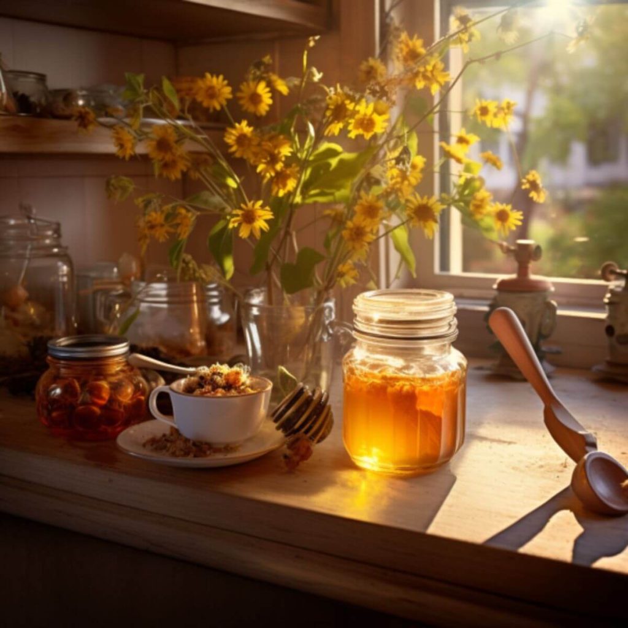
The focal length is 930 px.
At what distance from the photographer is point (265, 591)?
978 millimetres

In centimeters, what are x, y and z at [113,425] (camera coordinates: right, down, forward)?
(-25, 14, 113)

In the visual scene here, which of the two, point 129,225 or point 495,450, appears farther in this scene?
point 129,225

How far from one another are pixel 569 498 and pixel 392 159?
0.51 metres

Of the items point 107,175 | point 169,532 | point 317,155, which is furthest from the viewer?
point 107,175

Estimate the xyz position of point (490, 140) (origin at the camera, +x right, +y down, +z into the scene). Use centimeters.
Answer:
(34, -33, 179)

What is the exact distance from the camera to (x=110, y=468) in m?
1.03

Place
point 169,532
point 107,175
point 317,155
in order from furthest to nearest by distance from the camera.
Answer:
point 107,175 → point 317,155 → point 169,532

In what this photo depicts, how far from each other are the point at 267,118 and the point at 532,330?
636 millimetres

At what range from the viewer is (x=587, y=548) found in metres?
0.82

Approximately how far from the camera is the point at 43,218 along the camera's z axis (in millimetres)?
1574

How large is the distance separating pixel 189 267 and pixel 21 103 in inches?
12.9

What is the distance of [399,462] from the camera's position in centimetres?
101

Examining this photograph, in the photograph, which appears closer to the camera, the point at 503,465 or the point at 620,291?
the point at 503,465

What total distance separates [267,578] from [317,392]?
0.76ft

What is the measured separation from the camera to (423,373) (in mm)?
1024

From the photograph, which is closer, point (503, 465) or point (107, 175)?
point (503, 465)

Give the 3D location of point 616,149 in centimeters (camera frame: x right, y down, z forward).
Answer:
(56, -31, 174)

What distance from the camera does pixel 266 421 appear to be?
1190 millimetres

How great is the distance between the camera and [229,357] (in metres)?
1.50

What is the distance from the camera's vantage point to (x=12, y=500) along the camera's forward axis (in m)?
1.11

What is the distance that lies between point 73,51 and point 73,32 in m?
0.03

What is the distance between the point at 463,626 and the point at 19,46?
1.13 m
